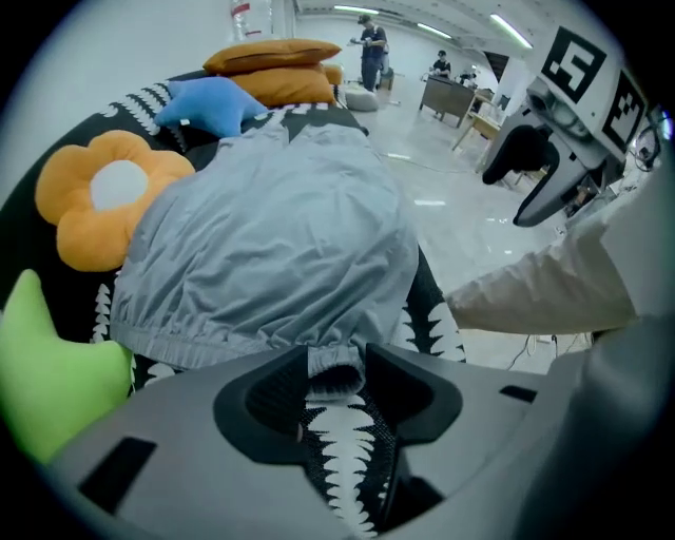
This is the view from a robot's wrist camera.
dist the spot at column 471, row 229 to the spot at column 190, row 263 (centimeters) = 128.8
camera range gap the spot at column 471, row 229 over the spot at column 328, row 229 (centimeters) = 65.2
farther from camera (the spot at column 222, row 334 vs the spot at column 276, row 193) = spot at column 276, row 193
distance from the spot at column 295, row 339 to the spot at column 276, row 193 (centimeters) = 19.3
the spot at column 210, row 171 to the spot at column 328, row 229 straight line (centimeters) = 30.1
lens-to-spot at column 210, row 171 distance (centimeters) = 25.0
